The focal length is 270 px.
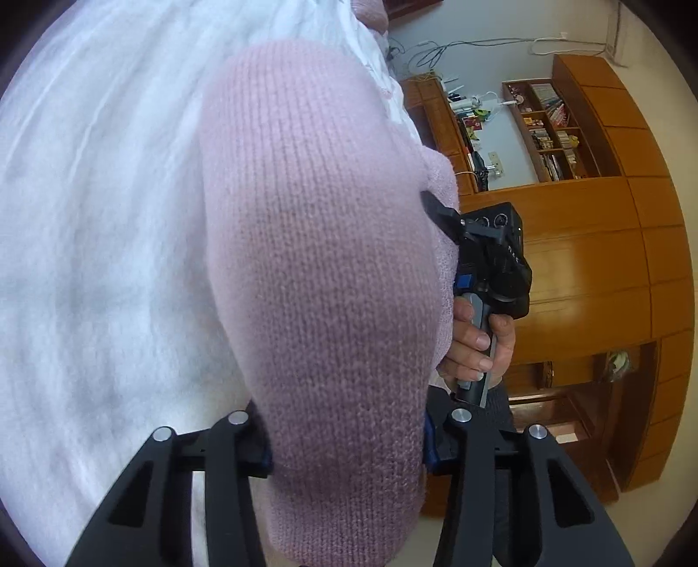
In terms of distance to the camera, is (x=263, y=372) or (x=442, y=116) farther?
(x=442, y=116)

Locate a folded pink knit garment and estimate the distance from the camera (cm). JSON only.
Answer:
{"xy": [323, 279], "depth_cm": 7.5}

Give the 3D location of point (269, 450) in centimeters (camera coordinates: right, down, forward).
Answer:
(-2.7, 5.2, 7.7)

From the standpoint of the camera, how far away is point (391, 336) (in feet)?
0.255

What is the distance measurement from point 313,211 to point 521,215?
1776 millimetres

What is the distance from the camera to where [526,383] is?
5.131 feet

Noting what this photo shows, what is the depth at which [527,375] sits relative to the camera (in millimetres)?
1550

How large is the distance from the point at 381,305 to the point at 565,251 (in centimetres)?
178.1

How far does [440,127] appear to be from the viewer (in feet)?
5.269

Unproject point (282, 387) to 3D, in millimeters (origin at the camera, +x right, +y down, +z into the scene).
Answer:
(-21, 29, 78)

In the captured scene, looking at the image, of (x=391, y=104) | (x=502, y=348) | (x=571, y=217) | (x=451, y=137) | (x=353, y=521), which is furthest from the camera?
(x=451, y=137)

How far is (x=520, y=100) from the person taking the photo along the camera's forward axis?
60.78 inches

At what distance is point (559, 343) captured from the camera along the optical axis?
50.22 inches

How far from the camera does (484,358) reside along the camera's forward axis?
0.794ft

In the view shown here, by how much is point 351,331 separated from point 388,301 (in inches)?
0.54

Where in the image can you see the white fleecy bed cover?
(96, 244)

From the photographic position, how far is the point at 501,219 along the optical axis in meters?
0.260

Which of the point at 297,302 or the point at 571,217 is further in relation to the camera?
the point at 571,217
